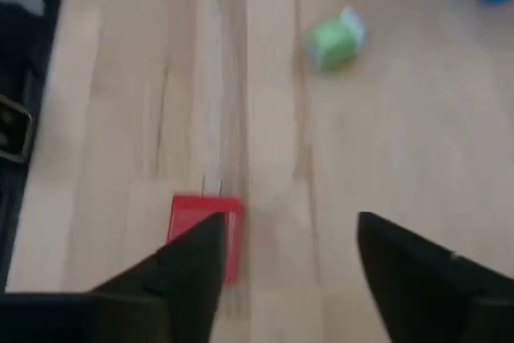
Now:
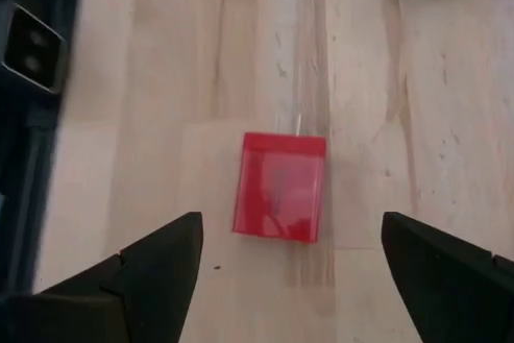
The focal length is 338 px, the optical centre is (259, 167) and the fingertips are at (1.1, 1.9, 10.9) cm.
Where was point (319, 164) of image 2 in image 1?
[236, 219]
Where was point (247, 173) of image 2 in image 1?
[175, 228]
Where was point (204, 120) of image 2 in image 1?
[147, 180]
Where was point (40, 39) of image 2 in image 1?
[10, 118]
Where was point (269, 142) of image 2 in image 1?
[195, 203]
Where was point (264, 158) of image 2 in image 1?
[190, 216]
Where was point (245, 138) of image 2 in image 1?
[174, 200]
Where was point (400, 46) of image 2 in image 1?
[306, 116]
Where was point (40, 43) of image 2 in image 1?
[9, 121]
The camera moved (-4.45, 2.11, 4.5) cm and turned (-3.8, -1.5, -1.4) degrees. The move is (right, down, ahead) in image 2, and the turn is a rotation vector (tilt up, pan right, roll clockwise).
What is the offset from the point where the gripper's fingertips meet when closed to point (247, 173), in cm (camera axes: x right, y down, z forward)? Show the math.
Match in image 1: (175, 228)
Lens distortion: small
Without the rotation = (175, 228) rotated by (3.8, 1.5, 1.4) degrees = (184, 203)
Parallax in x = 184 - 247 = -63 px
Pixels from centre = 184 - 259 = -75 px
Depth = (focal length × move right - pixels from centre × move ahead) / parallax = (338 × (-4.45) - (-75) × 4.5) / (-63) = (-1504.1 - (-337.5)) / (-63) = -1166.6 / (-63) = 18.5 cm
Right of the camera = (x - centre x) × depth / focal length = (247 - 259) × 18.5 / 338 = -0.7 cm
Down from the camera = (y - centre y) × depth / focal length = (173 - 167) × 18.5 / 338 = 0.3 cm
Offset = (right, down, depth) - fingertips = (-0.7, 0.3, 18.5) - (1.1, 1.9, 10.9) = (-1.8, -1.6, 7.6) cm
Between the fingers? no
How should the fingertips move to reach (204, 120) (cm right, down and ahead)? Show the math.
Match in image 1: (147, 180)
Lens distortion: small
Without the rotation = (147, 180) rotated by (3.8, 1.5, 1.4) degrees = (157, 155)
Parallax in x = 157 - 204 = -47 px
Pixels from centre = 157 - 259 = -102 px
Depth = (focal length × move right - pixels from centre × move ahead) / parallax = (338 × (-4.45) - (-102) × 4.5) / (-47) = (-1504.1 - (-459)) / (-47) = -1045.1 / (-47) = 22.2 cm
Right of the camera = (x - centre x) × depth / focal length = (204 - 259) × 22.2 / 338 = -3.6 cm
Down from the camera = (y - centre y) × depth / focal length = (120 - 167) × 22.2 / 338 = -3.1 cm
Offset = (right, down, depth) - fingertips = (-3.6, -3.1, 22.2) - (1.1, 1.9, 10.9) = (-4.7, -5.0, 11.3) cm
Between the fingers? no
